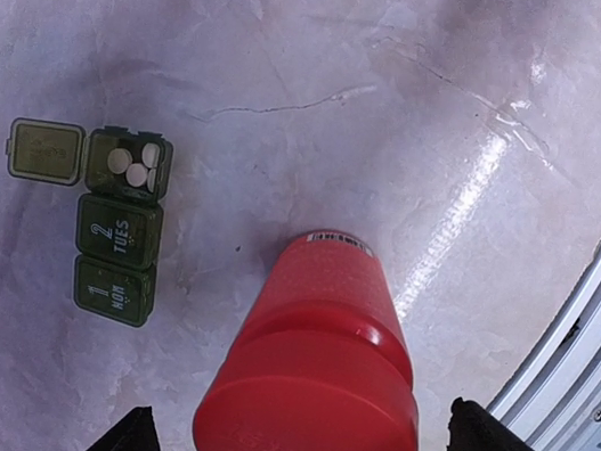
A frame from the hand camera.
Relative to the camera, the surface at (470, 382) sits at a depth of 7.5 in.
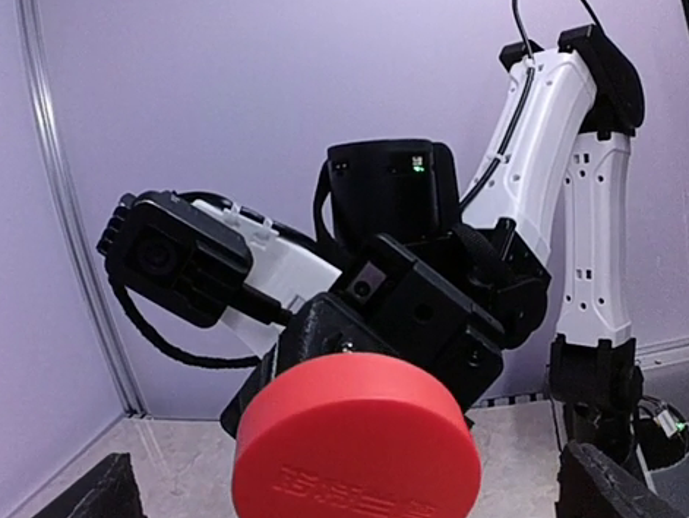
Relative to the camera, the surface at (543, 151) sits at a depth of 13.4 in.
